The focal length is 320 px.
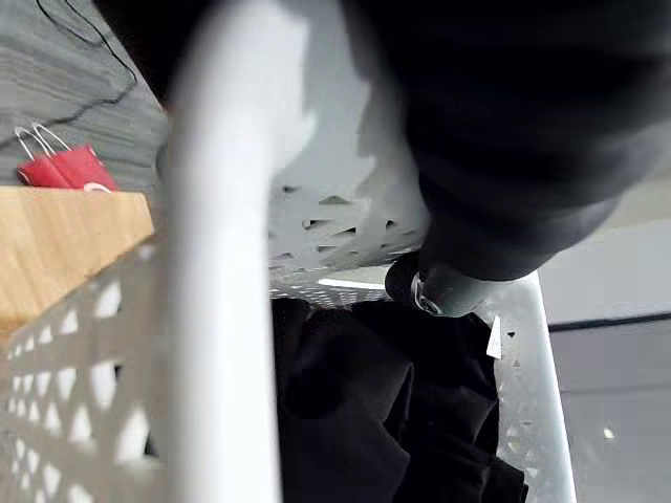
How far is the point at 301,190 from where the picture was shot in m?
0.067

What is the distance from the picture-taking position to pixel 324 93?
5.4 centimetres

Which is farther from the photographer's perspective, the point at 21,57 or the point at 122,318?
the point at 21,57

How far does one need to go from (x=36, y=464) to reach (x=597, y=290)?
1.363ft

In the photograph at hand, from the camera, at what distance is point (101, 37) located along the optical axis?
84.5cm

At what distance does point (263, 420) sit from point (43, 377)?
0.290 feet

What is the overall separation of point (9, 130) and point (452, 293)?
36.08 inches

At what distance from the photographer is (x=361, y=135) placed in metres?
0.061

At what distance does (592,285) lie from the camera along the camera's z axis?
317 millimetres

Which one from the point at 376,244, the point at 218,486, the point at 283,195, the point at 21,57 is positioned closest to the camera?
the point at 218,486

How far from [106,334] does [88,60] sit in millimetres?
1087

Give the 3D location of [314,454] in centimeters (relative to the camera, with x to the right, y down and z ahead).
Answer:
(-1.2, 7.6, 12.5)

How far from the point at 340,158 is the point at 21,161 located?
88.5 cm

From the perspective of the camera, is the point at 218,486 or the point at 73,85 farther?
the point at 73,85

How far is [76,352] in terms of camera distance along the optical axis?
0.077m

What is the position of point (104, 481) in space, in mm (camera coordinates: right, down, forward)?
(-47, 43, 61)

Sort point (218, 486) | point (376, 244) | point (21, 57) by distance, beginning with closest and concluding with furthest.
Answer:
point (218, 486), point (376, 244), point (21, 57)

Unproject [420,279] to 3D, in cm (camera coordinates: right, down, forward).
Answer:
(2.6, 0.6, 10.8)

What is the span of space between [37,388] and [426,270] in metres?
0.125

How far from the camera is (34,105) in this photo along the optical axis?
67.4 centimetres

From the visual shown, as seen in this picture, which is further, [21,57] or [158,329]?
[21,57]

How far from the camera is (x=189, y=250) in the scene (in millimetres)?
47

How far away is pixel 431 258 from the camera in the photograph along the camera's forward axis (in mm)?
91
